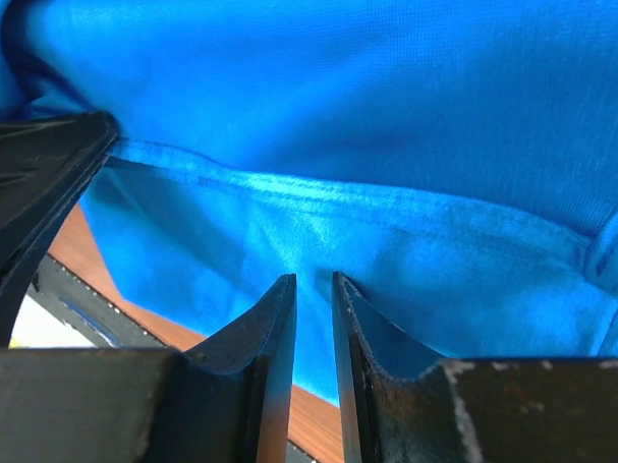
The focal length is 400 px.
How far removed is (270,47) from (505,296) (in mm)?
93

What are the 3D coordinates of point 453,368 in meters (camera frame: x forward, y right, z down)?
(0.033, 0.012, 0.011)

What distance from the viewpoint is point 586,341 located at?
0.345 ft

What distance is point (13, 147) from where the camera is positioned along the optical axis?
15.4cm

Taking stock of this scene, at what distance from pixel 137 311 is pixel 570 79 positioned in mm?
303

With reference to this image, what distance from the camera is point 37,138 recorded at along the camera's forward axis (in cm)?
15.7

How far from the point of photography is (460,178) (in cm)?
10.0

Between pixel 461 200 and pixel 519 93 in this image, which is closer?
pixel 519 93

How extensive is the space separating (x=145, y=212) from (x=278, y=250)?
0.264 ft

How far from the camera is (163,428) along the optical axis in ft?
0.111

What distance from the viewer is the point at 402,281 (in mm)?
127

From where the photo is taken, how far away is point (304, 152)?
4.60 inches

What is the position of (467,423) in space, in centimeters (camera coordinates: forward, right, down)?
(3.0, 1.2, 1.5)

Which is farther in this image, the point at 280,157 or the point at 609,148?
the point at 280,157

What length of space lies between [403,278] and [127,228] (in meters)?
0.147

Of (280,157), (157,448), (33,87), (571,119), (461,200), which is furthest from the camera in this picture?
(33,87)

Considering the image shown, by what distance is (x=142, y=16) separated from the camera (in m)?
0.114

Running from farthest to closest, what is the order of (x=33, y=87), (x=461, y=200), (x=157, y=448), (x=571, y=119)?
1. (x=33, y=87)
2. (x=461, y=200)
3. (x=571, y=119)
4. (x=157, y=448)

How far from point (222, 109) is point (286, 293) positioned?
6.0cm

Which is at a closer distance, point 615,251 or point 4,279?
point 615,251

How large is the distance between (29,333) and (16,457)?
66.0cm

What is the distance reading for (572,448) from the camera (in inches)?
1.13

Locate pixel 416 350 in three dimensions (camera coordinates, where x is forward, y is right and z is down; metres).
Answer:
(0.079, 0.021, 0.024)
